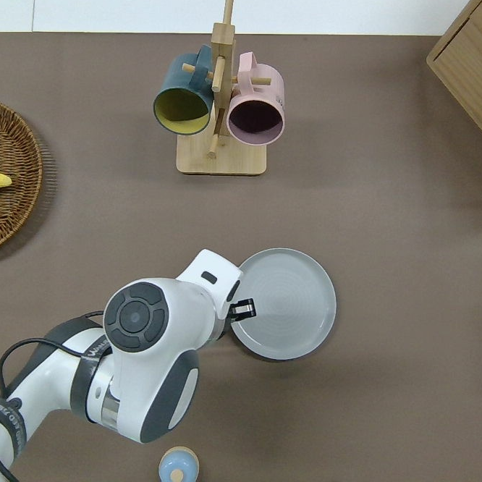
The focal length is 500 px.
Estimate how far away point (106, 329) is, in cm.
50.6
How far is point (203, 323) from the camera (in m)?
0.57
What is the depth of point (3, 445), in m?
0.47
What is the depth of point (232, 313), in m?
0.71
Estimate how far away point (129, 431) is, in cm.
52.4
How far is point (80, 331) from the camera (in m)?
0.57
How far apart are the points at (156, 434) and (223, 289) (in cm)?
18.6
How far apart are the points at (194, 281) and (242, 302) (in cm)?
13.7
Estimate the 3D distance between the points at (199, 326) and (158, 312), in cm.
7.7
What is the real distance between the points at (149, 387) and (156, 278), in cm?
11.1
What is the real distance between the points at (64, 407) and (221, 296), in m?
0.22
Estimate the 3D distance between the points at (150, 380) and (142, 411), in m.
0.03
